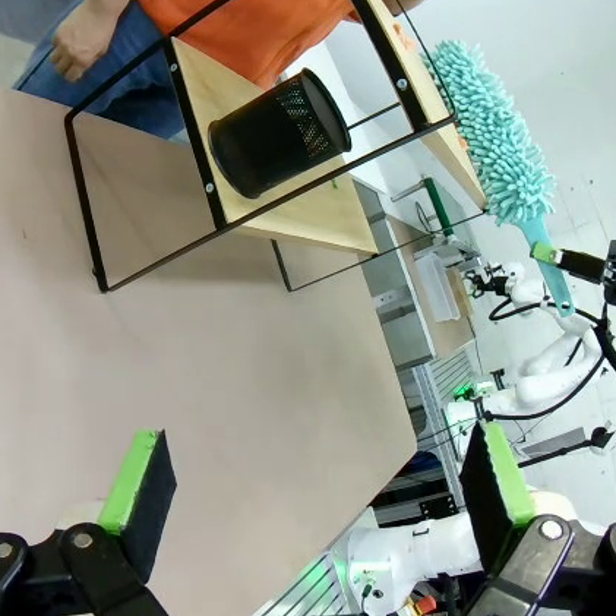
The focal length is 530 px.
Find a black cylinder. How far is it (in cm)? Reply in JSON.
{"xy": [288, 130], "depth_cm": 40.0}
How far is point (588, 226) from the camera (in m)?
2.648
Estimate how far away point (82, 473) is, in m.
0.438
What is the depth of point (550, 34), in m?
2.394
